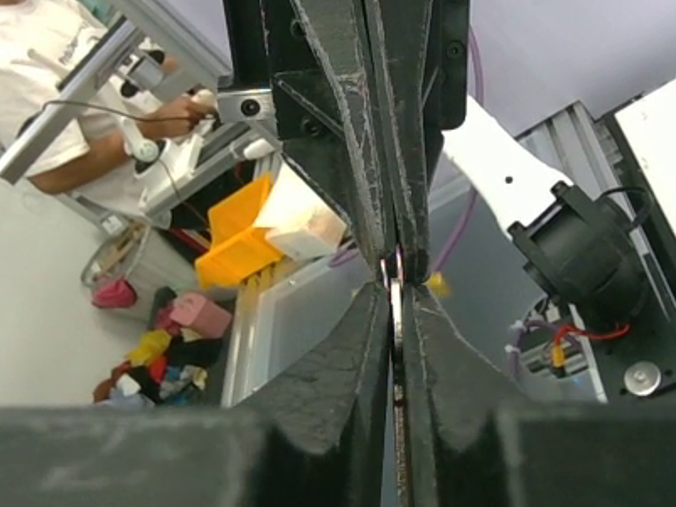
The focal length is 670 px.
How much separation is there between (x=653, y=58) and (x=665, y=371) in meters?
0.393

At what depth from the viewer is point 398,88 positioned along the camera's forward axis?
0.149 m

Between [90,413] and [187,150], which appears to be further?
[187,150]

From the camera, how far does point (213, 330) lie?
8.672 feet

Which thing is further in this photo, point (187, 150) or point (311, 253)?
point (187, 150)

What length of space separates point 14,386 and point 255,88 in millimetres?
2429

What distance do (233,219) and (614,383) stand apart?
68.8 centimetres

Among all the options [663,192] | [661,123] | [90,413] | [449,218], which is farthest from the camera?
[449,218]

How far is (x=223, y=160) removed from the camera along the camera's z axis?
1394 mm

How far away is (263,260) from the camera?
1030 mm

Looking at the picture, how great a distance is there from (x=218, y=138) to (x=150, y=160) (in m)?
0.151

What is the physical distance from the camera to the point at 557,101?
2.518 ft

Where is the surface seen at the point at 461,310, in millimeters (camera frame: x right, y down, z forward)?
(136, 62, 724)

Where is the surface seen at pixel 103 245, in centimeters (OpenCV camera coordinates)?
(-98.0, -4.0, 291.6)

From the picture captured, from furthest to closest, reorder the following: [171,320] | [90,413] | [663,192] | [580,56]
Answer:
1. [171,320]
2. [580,56]
3. [663,192]
4. [90,413]

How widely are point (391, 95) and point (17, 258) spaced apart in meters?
2.713

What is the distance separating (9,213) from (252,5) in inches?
108.06

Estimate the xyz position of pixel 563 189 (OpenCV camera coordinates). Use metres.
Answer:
(0.175, -0.050, 0.498)

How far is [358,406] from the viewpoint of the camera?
8.3 cm

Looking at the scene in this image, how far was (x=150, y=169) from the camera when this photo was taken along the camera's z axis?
1.479 meters

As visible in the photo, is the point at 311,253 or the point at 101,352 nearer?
the point at 311,253

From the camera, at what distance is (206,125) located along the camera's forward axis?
146.1cm

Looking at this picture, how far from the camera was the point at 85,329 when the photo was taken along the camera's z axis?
8.717 feet
